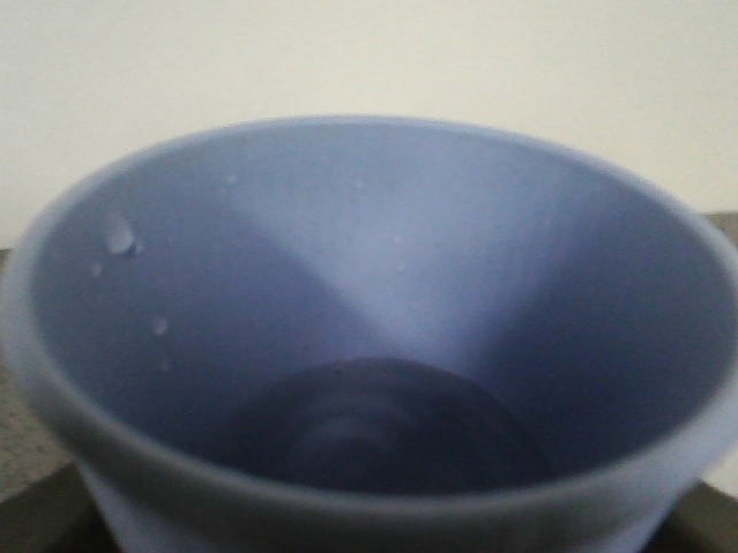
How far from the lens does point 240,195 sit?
0.340ft

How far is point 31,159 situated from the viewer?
0.274 metres

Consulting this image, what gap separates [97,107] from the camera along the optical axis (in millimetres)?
262

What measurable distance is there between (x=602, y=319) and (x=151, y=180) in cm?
7.1

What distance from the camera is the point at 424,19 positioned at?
0.257 meters

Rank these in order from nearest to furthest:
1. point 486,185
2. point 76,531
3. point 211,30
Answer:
point 76,531 → point 486,185 → point 211,30

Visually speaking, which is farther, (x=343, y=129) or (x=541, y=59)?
(x=541, y=59)

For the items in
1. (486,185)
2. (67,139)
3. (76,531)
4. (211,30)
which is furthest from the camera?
(67,139)

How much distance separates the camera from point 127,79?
25.6 centimetres

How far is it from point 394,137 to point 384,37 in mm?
178

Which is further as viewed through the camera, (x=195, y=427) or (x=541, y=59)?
(x=541, y=59)

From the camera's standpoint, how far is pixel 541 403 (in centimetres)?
10.2

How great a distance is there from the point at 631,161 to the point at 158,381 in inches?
11.86

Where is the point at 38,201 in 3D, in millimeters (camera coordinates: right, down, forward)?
(-167, -38, 288)

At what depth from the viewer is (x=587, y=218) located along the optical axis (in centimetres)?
8.0

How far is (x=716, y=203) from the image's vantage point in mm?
345

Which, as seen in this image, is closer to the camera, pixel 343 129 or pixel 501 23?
pixel 343 129

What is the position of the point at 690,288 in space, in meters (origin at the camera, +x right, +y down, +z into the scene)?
(0.036, 0.001, 0.065)

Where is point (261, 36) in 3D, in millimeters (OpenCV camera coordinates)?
(-48, -107, 253)

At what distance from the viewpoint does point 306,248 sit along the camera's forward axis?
0.367 feet

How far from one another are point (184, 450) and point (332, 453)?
0.089 ft

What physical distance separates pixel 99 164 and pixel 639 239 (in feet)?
0.885

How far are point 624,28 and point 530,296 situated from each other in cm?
23.2
